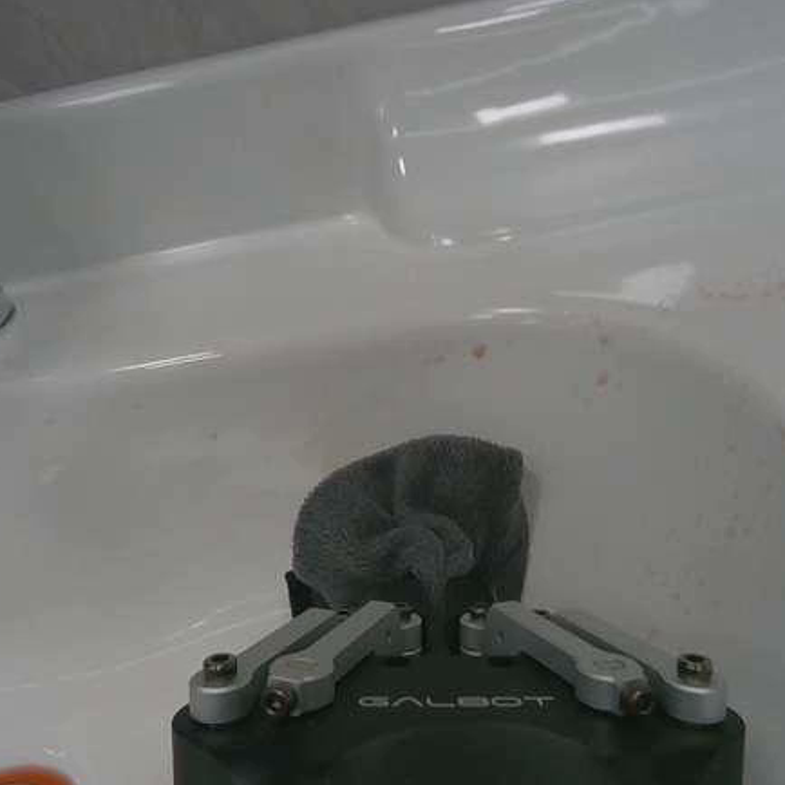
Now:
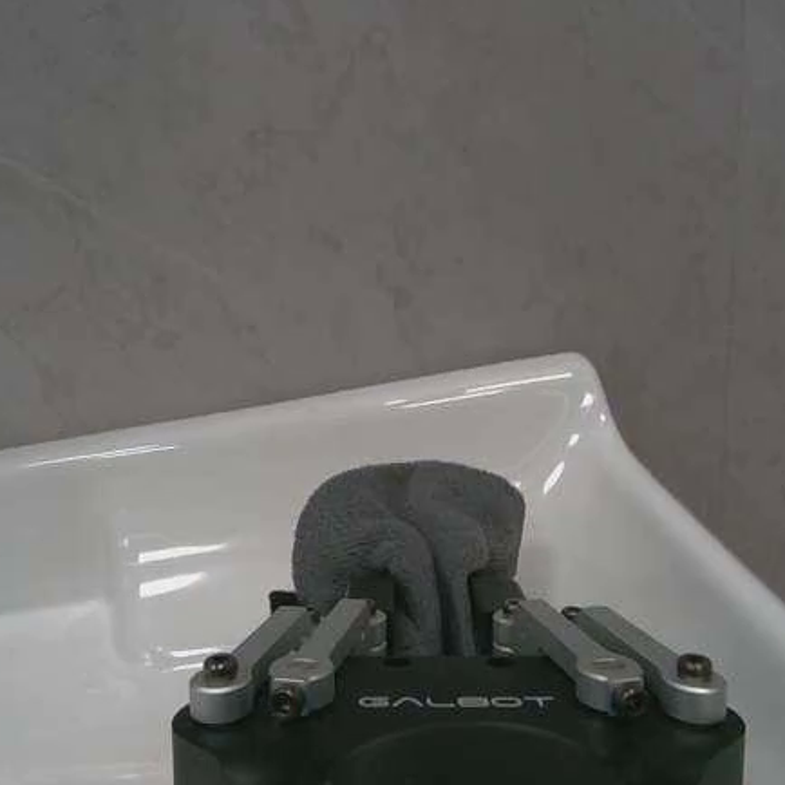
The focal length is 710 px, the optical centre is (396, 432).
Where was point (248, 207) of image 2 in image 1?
out of view
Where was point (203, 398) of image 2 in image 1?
out of view
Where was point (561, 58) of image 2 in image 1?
out of view
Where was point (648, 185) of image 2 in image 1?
out of view
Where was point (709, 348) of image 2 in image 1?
out of view
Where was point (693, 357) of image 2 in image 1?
out of view
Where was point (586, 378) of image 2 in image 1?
out of view
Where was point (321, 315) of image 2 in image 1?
out of view
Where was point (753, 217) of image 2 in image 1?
out of view
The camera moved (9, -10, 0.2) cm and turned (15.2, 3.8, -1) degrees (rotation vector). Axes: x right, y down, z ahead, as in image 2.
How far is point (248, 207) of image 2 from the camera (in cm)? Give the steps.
Match in image 1: out of view, so can't triangulate
Depth by eye ≈ 28.5 cm
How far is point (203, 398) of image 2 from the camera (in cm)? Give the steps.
Match in image 1: out of view, so can't triangulate
Depth by eye ≈ 31.2 cm
